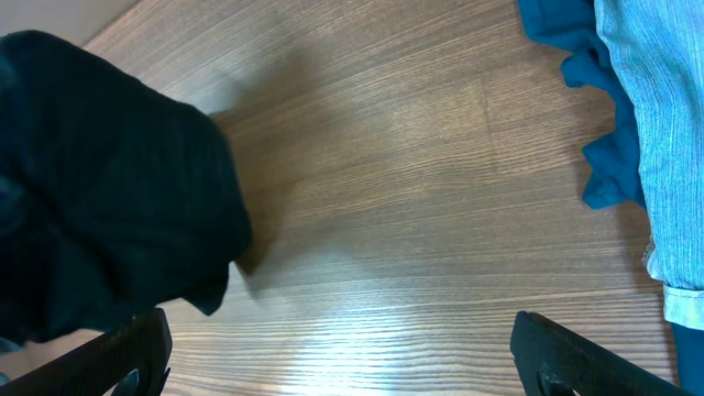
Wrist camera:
Question: Find the left/right offset of the black garment at pixel <125, 231> relative to the tips of the gripper. Use m. No need to be exact. Answer in JSON. Count right as positive.
Answer: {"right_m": -0.21}

Question: Give the distance from the end effector fingertips to the light blue denim garment at pixel <651, 31>. Use m. No need to be exact. Answer in JSON.
Answer: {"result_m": 0.31}

Question: Side of the fabric at pixel <558, 20> with respect to the end effector: left or right? Answer in JSON.
Answer: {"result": "right"}

Question: Going 0.1 metres along the direction the fingers point: short of the black garment at pixel <125, 231> still? Answer in JSON.
Answer: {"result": true}

Question: by how far is the fabric at pixel <558, 20> above or below the gripper axis in the wrist cam image
Use m. No need to be exact. Answer in JSON. Positive means up.
Answer: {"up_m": 0.08}

Question: how far forward along the tool axis is the fabric at pixel <558, 20> relative to the finger tips
Use m. No need to be exact. Answer in JSON.
Answer: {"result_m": 0.26}

